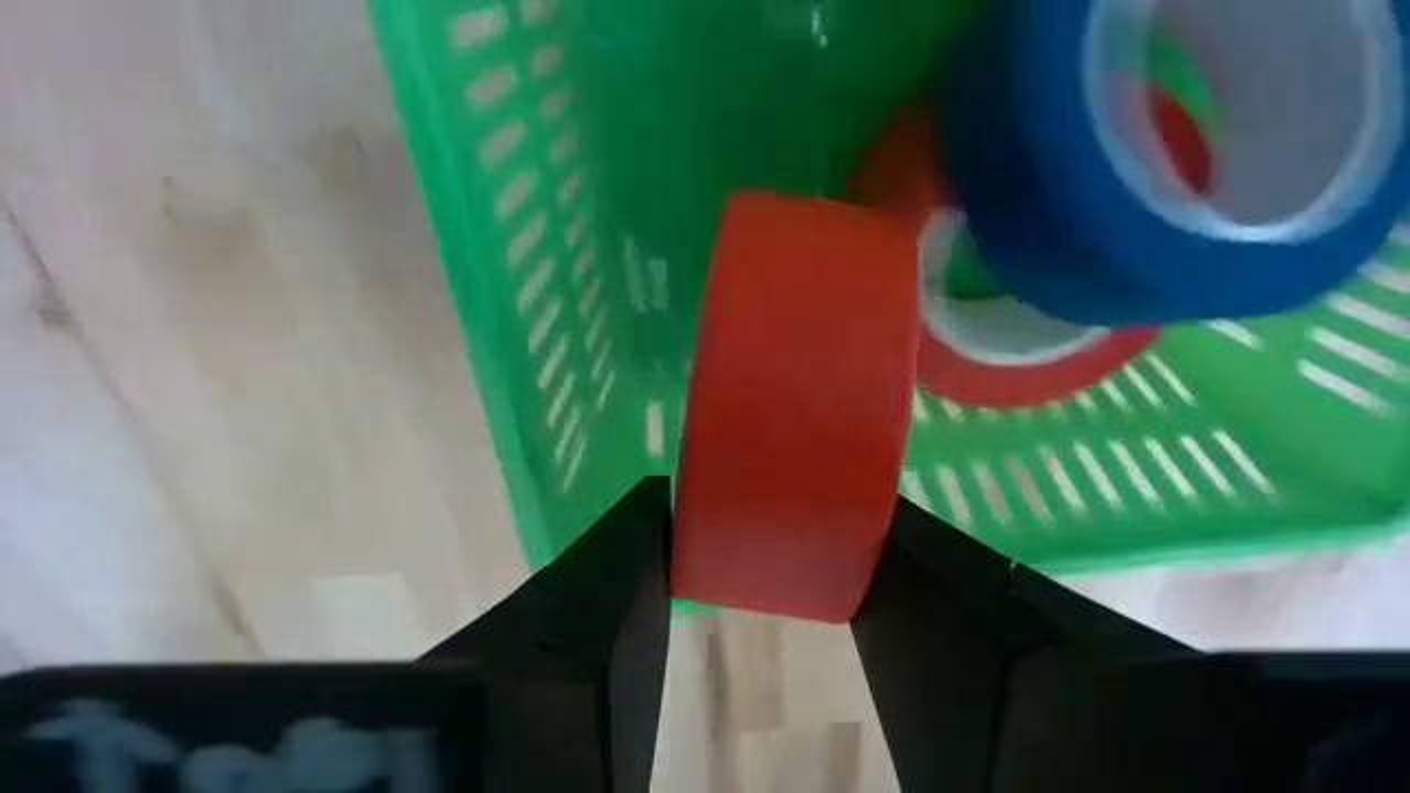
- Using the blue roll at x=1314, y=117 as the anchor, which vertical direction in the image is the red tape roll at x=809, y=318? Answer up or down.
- Down.
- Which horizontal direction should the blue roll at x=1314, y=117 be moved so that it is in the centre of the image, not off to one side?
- Left.
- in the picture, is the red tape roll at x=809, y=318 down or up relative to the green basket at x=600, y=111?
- Down.
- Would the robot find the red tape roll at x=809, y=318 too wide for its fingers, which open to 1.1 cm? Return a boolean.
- True
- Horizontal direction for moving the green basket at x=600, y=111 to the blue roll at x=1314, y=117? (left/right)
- Right.
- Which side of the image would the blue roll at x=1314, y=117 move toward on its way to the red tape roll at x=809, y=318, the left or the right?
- Left.
